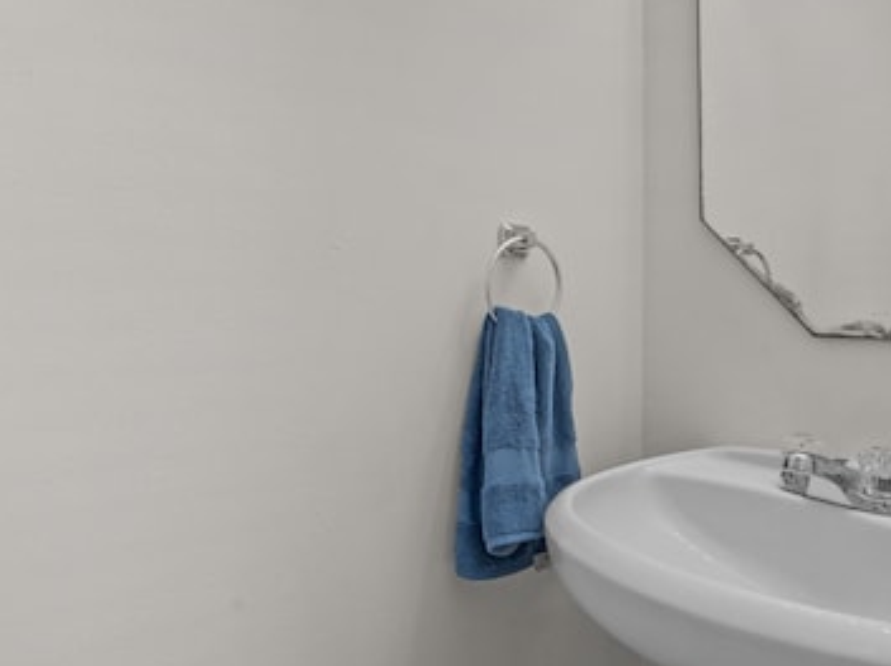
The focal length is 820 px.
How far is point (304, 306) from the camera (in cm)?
87.5
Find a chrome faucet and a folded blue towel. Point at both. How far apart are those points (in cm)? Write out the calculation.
Chrome faucet: at (851, 475), depth ≈ 92.5 cm
Folded blue towel: at (513, 442), depth ≈ 95.8 cm
Gap across the image ≈ 38.1 cm
Depth gap = 95.8 - 92.5 = 3.3 cm
Total distance = sqrt(gap across the image^2 + depth gap^2) = sqrt(38.1^2 + 3.3^2) = 38.2 cm
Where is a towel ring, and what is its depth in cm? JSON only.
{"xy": [518, 251], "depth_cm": 107.5}
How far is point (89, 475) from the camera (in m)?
0.744
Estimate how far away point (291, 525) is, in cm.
86.6
